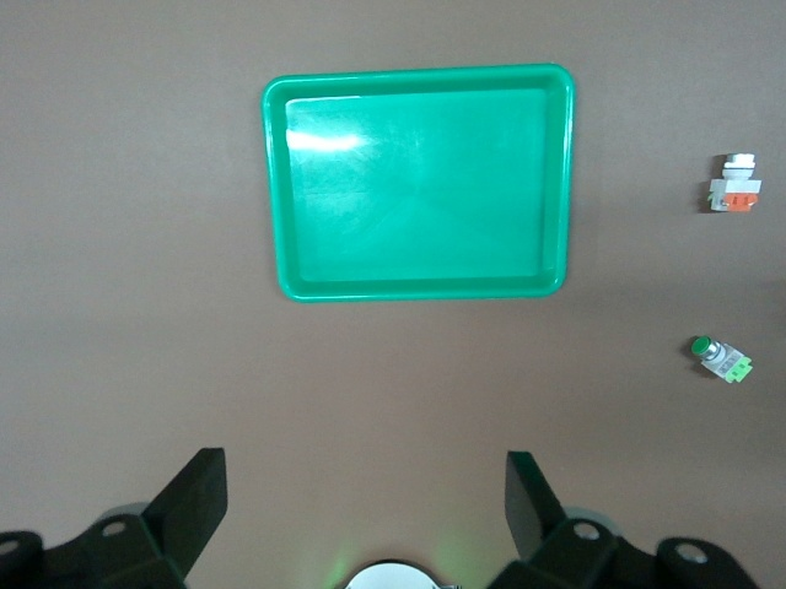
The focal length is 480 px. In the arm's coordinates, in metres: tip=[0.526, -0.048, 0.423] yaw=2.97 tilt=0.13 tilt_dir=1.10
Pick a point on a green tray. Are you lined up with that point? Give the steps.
Green tray: pixel (418, 291)
Going straight down, the gripper lands at: (401, 276)
Gap right in the image: about 0.019 m
Gap up in the image: about -0.015 m
Image right, in the arm's axes = (cos(yaw), sin(yaw)) = (cos(2.97), sin(2.97)) = (-0.985, 0.171)
Image up, in the arm's axes = (-sin(yaw), cos(yaw)) = (-0.171, -0.985)
Move = gap right * image right + gap up * image up = 0.019 * (-0.985, 0.171) + (-0.015) * (-0.171, -0.985) = (-0.016, 0.018) m
New position = tip + move = (0.526, -0.048) + (-0.016, 0.018) = (0.510, -0.030) m
Length of the move = sqrt((-0.016)^2 + 0.018^2) = 0.024 m
Lined up (within 0.02 m)? 0.024 >= 0.02, so no
